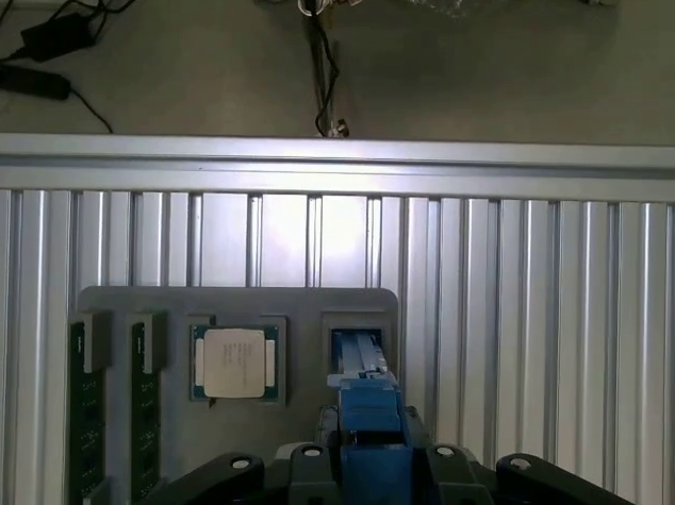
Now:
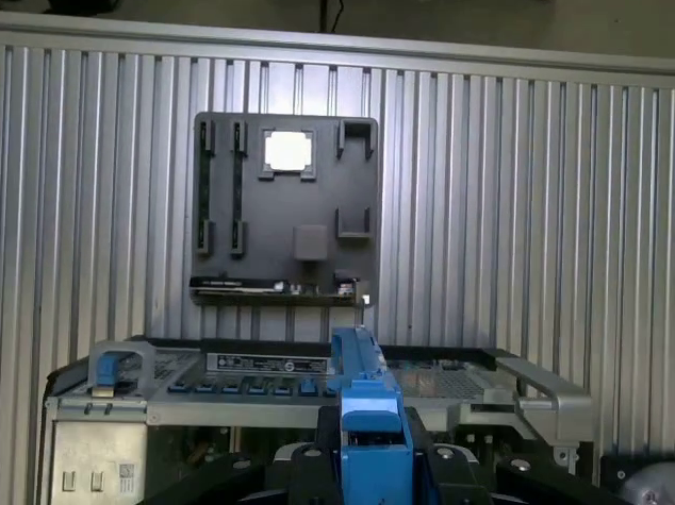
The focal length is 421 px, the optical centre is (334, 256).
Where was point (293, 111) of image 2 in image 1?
[247, 277]
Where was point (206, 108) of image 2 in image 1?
[98, 280]
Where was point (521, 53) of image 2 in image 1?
[648, 155]
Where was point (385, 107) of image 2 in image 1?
[409, 263]
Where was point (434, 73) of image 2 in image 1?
[494, 197]
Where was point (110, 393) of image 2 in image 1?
out of view
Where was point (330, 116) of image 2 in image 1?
[311, 287]
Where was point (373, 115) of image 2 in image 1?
[386, 279]
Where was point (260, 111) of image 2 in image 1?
[190, 280]
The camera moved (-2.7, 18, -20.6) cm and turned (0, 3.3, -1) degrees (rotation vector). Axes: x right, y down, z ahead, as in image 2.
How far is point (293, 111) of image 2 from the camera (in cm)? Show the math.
Same point in image 1: (247, 277)
Lens distortion: small
Without the rotation = (247, 277) rotated by (0, -3.3, 1) degrees = (221, 276)
Parallax in y = 276 - 111 = 165 px
Pixels from centre = 276 - 256 = 20 px
Depth = (focal length * move down - pixels from centre * move ahead) / parallax = (421 * 18 - 20 * (-20.6)) / 165 = (7578 - (-412)) / 165 = 7990 / 165 = 48.4 cm
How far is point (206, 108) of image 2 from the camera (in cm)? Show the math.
Same point in image 1: (98, 280)
Lens distortion: small
Without the rotation = (98, 280) rotated by (0, -3.3, 1) degrees = (65, 276)
Parallax in y = 276 - 108 = 168 px
Pixels from centre = 276 - 256 = 20 px
Depth = (focal length * move down - pixels from centre * move ahead) / parallax = (421 * 18 - 20 * (-20.6)) / 168 = (7578 - (-412)) / 168 = 7990 / 168 = 47.6 cm
